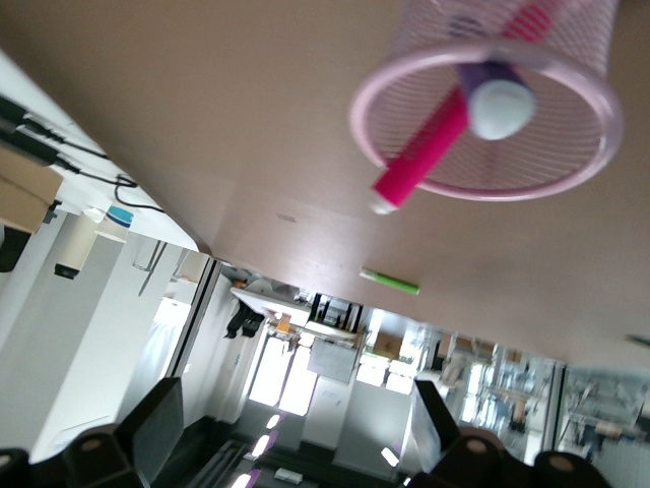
The range from the camera to the surface at (83,83) is 39.3 centimeters.
Relative to the camera, the surface at (426,266) sits at a depth of 66.3 centimeters.
From the lens, the surface at (83,352) is about 224.3 centimeters away.
The estimated depth of the surface at (274,259) from the camera is 100.2 centimeters.
With the surface at (67,451) set to zero depth, the surface at (440,397) sits at 3.1 centimeters.
